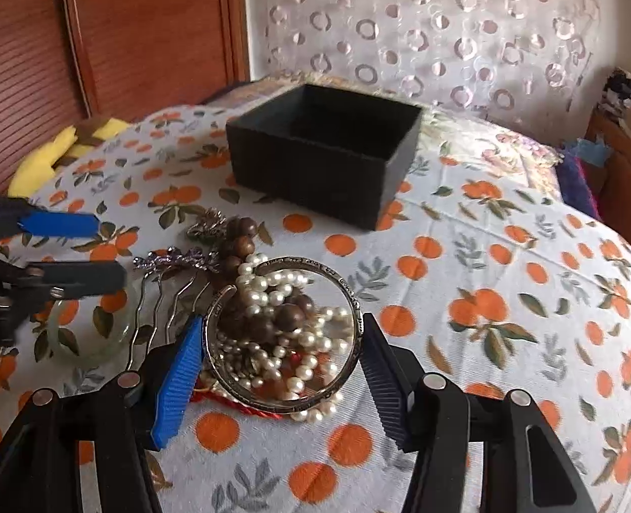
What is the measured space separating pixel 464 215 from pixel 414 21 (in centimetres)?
189.7

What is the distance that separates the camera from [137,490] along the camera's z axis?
1.51 inches

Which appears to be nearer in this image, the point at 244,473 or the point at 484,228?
the point at 244,473

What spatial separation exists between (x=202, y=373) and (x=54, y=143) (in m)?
0.570

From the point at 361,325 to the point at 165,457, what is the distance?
0.359 feet

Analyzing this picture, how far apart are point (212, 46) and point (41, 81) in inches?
28.75

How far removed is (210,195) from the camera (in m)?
0.243

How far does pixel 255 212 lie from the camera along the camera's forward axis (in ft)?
0.749

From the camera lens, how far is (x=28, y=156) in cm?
35.9

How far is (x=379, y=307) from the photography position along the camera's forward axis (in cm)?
17.5

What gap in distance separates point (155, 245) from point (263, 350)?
0.120 m

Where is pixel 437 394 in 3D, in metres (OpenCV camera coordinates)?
(0.033, 0.036, 0.072)

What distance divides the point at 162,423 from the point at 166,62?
3.778 ft

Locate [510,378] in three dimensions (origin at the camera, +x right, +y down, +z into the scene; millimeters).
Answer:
(112, 69, 141)

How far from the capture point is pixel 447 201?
0.245 meters

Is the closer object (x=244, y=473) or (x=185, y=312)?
(x=244, y=473)

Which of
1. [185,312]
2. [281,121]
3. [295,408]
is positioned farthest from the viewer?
[281,121]

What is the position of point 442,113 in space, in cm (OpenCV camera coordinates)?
(54.1, -57.6, 110.8)

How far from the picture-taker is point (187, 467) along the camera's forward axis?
109 millimetres

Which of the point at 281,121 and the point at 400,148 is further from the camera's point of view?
the point at 281,121

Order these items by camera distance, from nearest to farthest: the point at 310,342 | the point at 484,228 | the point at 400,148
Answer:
the point at 310,342 → the point at 400,148 → the point at 484,228

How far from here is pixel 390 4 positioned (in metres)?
1.399

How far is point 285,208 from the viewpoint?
0.233 m
